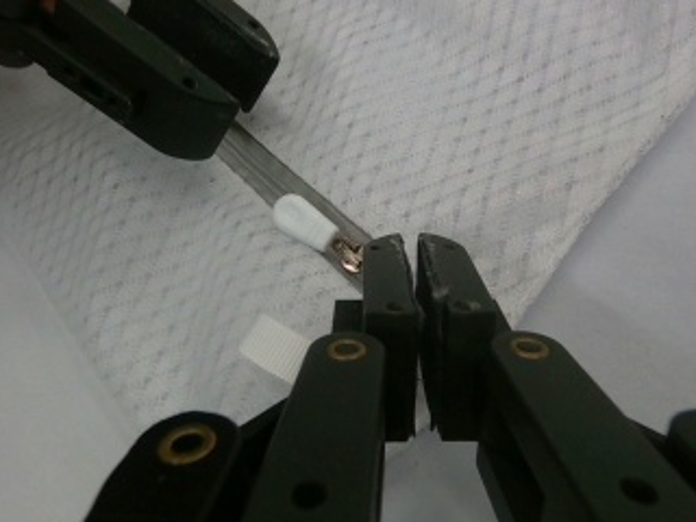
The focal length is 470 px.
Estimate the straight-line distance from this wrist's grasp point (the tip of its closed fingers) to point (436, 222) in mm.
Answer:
19

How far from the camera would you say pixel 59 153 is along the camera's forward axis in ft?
0.577

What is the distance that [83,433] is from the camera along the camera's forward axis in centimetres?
13.7

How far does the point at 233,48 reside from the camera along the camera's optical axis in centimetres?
13.6

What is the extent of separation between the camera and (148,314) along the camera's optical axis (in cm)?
13.2

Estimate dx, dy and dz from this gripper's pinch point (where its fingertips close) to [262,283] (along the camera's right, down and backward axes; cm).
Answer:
(-3.8, -0.1, -0.9)

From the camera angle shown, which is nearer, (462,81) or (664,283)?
(664,283)

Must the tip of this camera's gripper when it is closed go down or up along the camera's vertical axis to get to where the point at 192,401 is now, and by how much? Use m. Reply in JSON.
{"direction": "down", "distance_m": 0.025}

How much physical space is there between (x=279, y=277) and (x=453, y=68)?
0.088 meters

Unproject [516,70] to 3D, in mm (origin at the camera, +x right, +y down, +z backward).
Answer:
(52, -58, -141)

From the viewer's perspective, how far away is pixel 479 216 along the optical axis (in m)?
0.123

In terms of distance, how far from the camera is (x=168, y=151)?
0.128 metres

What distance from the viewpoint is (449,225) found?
0.389ft

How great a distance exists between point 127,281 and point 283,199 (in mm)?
53

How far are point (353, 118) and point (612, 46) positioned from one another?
0.080 metres

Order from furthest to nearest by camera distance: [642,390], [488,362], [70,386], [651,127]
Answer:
[70,386] > [651,127] > [642,390] > [488,362]

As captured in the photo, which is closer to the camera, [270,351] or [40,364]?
[270,351]

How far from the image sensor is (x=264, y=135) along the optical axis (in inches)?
6.34

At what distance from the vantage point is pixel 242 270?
0.414 ft

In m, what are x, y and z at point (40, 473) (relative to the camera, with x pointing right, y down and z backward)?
(-0.084, 0.059, -0.136)

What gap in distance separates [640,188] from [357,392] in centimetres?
10.0

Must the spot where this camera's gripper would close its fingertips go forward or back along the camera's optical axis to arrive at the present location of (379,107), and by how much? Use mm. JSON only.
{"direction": "forward", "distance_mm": 40}

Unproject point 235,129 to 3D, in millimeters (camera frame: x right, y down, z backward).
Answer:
(-38, -45, -164)

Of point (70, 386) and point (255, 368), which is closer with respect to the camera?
point (255, 368)

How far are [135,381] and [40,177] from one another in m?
0.099

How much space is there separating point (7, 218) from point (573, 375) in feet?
0.637

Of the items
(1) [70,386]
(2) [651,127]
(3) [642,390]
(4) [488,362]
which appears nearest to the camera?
(4) [488,362]
